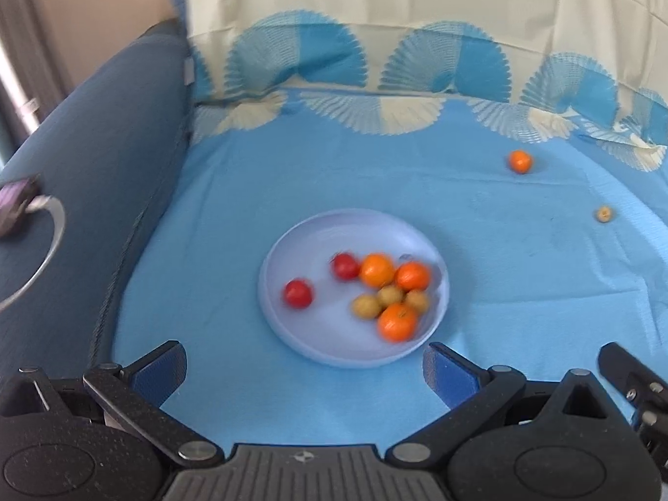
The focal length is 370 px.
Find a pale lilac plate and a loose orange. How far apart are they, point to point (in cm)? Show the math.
Pale lilac plate: pixel (308, 243), depth ≈ 42.0 cm
Loose orange: pixel (519, 161), depth ≈ 48.4 cm
Gap in the image plane ≈ 35.5 cm
Depth gap = 48.4 - 42.0 = 6.4 cm
Distance = √(gap in the image plane² + depth gap²) = √(35.5² + 6.4²) = 36.1 cm
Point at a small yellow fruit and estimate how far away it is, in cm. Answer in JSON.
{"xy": [604, 213], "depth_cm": 42.5}
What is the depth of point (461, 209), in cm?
45.8
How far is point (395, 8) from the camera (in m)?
0.511
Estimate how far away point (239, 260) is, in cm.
41.9
